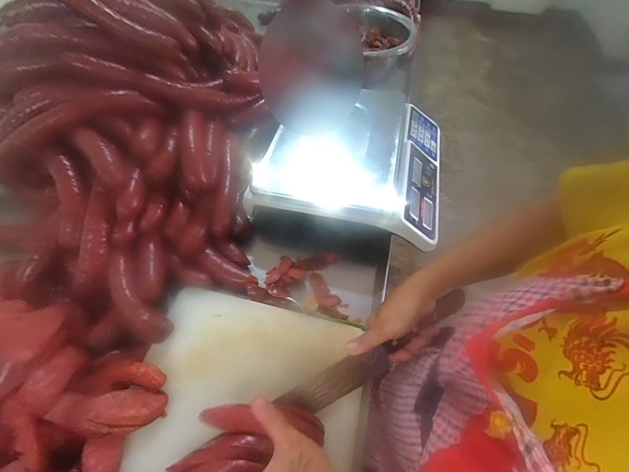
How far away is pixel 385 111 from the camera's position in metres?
0.558

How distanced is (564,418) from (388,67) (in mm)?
877

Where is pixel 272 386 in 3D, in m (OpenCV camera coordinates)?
(-0.056, 0.199, 0.387)

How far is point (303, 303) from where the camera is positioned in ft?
1.511

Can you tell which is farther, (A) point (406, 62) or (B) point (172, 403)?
(A) point (406, 62)

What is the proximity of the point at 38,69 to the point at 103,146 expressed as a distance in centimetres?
18.9

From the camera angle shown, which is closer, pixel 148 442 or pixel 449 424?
pixel 449 424

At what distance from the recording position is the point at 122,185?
0.419m

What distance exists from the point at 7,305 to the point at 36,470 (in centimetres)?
21.2

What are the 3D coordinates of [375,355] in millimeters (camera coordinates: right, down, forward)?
(78, 152, 371)

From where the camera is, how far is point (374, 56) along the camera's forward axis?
0.760 m

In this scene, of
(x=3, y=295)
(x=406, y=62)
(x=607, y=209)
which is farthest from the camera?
(x=406, y=62)

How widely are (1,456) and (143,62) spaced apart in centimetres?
57.0

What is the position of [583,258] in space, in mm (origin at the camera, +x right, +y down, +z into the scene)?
(200, 17, 217)

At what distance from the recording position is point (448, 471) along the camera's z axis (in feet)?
0.721

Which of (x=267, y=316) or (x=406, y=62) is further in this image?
(x=406, y=62)

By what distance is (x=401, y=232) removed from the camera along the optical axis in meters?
0.466

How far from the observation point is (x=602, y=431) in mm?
154

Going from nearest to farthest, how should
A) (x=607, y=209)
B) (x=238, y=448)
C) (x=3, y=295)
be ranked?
1. (x=607, y=209)
2. (x=238, y=448)
3. (x=3, y=295)

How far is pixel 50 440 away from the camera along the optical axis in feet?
1.050

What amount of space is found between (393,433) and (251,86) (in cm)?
62.4

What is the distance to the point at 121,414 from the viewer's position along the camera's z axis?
1.123 feet

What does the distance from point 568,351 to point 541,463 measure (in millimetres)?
68
